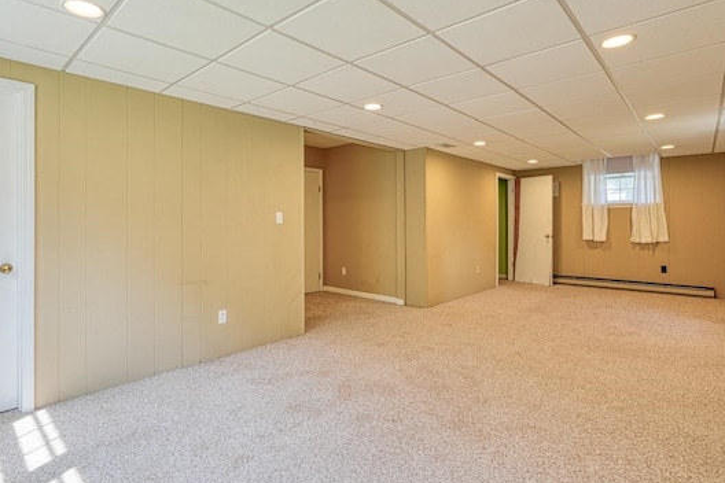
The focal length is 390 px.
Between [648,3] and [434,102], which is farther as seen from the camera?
[434,102]

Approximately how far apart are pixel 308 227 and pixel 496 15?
4.98 meters

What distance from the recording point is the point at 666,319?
4881 mm

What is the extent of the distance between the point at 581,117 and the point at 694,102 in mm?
848

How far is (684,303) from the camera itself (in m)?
5.70

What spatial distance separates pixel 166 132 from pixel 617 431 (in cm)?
376

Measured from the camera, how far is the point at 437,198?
5.60 m

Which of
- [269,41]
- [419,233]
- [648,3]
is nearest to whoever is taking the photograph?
[648,3]

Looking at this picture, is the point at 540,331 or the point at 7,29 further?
the point at 540,331

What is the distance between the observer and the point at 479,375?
317 centimetres

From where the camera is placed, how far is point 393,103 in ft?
10.8

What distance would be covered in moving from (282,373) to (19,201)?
85.7 inches

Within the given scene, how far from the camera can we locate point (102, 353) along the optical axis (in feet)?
9.49

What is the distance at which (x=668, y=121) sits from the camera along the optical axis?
13.0ft

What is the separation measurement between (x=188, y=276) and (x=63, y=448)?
141 centimetres

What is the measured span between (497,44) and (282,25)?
1.21 m

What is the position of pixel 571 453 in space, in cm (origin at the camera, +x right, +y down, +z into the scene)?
(112, 113, 214)

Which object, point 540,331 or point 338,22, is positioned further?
point 540,331

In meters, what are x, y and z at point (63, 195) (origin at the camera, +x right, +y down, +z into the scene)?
(-2.05, -0.32, 2.66)

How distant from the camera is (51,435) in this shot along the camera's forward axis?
2311 millimetres

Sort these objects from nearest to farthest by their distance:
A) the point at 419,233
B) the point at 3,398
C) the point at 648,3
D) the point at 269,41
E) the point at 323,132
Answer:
the point at 648,3, the point at 269,41, the point at 3,398, the point at 323,132, the point at 419,233

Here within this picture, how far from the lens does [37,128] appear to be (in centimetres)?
253

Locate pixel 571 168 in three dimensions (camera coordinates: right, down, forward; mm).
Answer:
(3941, -1396, 7263)
